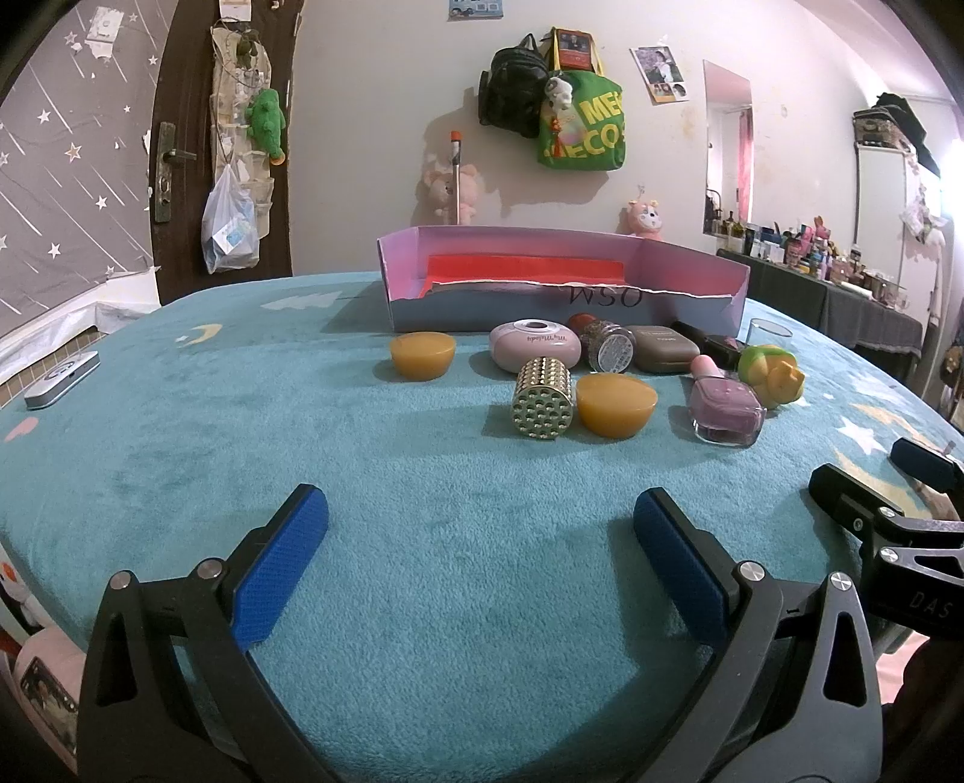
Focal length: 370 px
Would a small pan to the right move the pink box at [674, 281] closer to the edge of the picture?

No.

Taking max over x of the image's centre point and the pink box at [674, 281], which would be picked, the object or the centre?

The object.

